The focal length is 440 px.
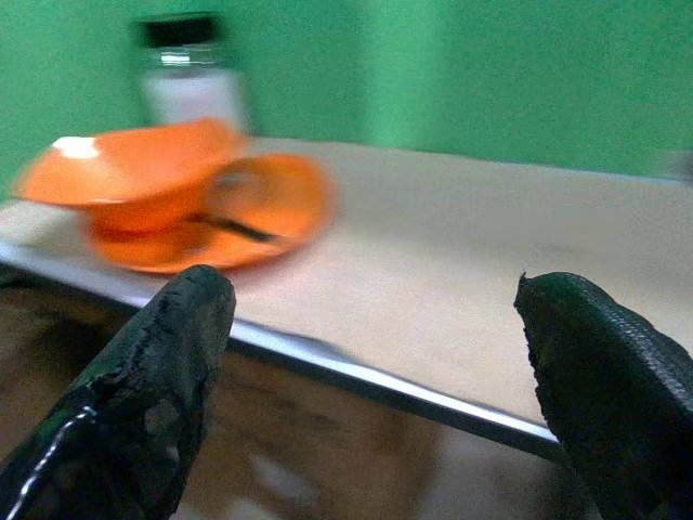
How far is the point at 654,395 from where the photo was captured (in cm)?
6.0

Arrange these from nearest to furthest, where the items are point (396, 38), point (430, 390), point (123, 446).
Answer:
point (123, 446)
point (430, 390)
point (396, 38)

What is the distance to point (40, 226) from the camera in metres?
0.409

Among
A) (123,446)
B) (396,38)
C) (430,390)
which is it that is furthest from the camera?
(396,38)

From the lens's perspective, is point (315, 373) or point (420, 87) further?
point (420, 87)

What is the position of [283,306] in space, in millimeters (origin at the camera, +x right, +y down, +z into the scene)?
(-42, 34, 298)

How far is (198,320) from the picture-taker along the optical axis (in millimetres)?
79

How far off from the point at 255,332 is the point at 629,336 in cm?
23.7

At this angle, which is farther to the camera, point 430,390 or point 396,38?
point 396,38

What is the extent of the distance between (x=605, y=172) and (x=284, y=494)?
0.720 meters

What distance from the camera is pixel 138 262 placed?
333 mm

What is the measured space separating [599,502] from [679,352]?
2.8 cm

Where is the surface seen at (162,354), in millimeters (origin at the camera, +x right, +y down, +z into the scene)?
(-28, 15, 66)

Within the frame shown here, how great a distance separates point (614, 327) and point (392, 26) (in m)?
0.450

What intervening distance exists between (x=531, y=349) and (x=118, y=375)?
78 mm

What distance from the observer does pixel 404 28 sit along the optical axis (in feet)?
1.453

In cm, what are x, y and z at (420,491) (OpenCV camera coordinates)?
(12.3, 38.5, 71.6)

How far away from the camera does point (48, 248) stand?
37.9 cm

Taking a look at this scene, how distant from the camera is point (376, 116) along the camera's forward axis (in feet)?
1.657

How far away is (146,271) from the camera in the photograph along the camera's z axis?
328mm

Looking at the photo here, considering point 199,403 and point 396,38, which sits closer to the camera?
point 199,403

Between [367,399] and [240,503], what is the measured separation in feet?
2.506

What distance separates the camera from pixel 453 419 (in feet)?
0.755
